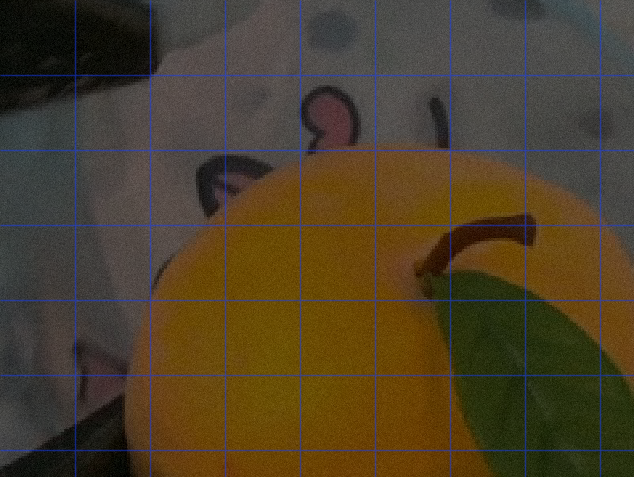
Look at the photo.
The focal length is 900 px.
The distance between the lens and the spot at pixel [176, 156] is 28.1 centimetres.
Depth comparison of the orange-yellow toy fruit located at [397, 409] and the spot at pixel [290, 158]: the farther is the spot at pixel [290, 158].
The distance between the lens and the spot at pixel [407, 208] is 10.7 centimetres.
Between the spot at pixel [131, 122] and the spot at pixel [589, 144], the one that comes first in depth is the spot at pixel [589, 144].
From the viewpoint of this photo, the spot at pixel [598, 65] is 22.4 centimetres away.
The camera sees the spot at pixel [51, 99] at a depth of 15.5 centimetres.
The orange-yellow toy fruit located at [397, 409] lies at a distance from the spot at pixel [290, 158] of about 17.6 centimetres.
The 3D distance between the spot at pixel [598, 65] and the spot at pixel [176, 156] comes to 12.8 centimetres.
